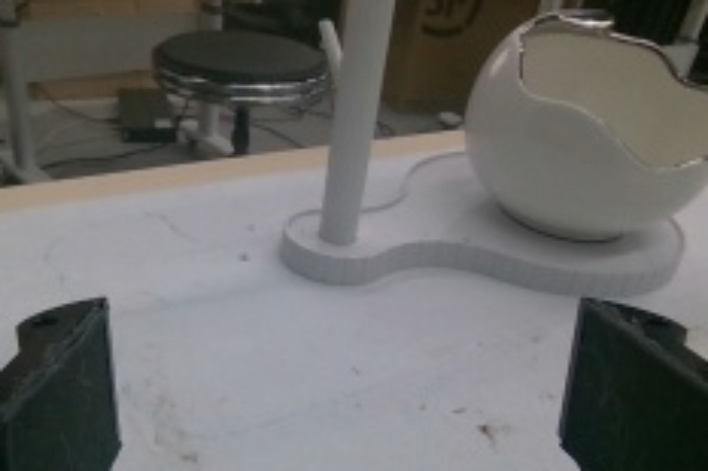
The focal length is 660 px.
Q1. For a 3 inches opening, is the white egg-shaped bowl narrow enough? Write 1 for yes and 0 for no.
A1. 0

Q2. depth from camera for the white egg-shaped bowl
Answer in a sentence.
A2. Measured from the camera, the white egg-shaped bowl is 12.2 inches away.

